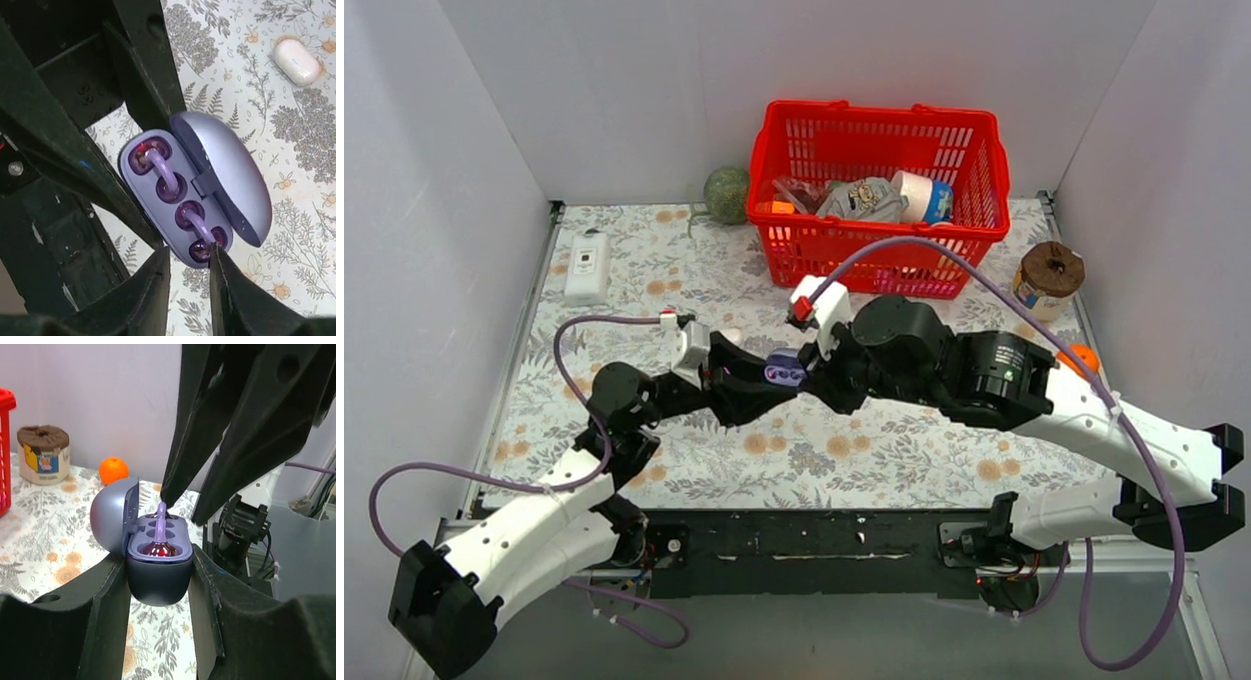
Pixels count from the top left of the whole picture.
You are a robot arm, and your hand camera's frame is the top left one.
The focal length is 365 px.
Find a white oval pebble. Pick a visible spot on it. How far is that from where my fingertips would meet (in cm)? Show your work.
Where the fingertips would meet: at (189, 254), depth ≈ 14.9 cm
White oval pebble: at (297, 60), depth ≈ 46.8 cm
Ahead = object depth - fingertip depth = 46.8 - 14.9 = 31.9 cm
Right of the fingertips ≈ 13.7 cm
Down from the fingertips ≈ -20.9 cm
Distance = √(ahead² + right² + down²) = √(31.9² + 13.7² + (-20.9)²) = 40.5 cm
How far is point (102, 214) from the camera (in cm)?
46.4
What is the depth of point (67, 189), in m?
0.179
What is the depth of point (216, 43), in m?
0.495
